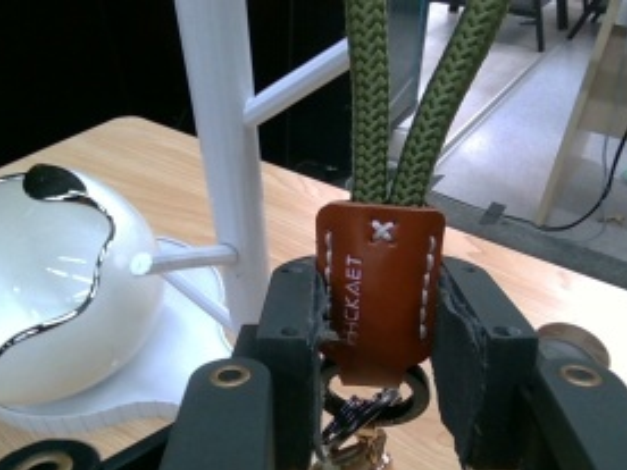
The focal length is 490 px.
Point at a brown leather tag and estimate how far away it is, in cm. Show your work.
Pixel: (378, 239)
Opposite edges: (368, 383), (382, 204)
Size in pixels = sqrt((382 - 368)**2 + (383 - 204)**2) = 180 px
Physical size ~ 3.5 cm
Distance from the camera = focal length * physical size / size in pixels = 490 * 3.5 / 180 = 9.5 cm
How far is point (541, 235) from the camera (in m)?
1.43
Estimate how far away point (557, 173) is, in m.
1.36
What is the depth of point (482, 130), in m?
1.91
